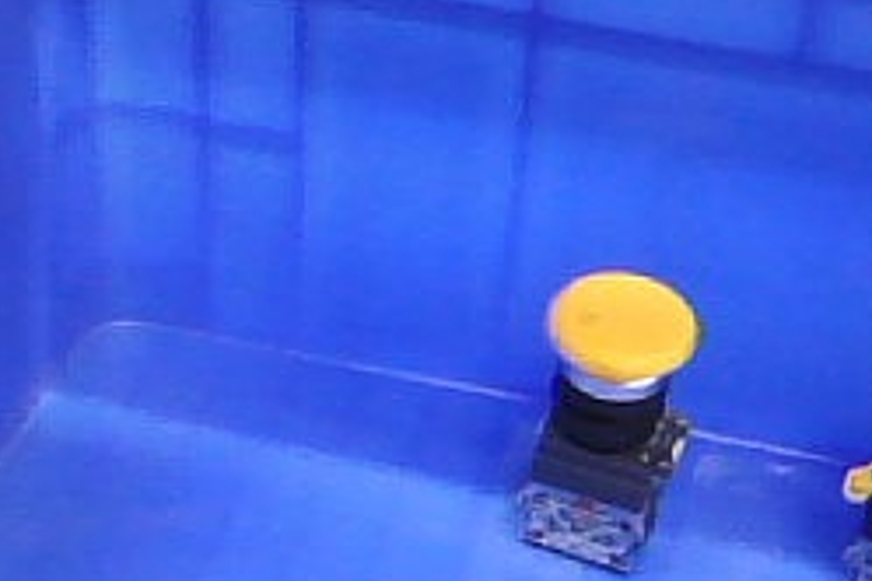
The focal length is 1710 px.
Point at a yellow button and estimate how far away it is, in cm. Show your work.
Position in the image: (625, 327)
Edge pixels: (551, 327), (698, 327)
Apparent size = 698 - 551 = 147 px
True size ≈ 3.6 cm
Distance = focal length · true size / apparent size = 1710 · 3.6 / 147 = 41.9 cm
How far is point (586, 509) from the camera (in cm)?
44.9
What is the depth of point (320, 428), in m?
0.50
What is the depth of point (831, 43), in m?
0.42
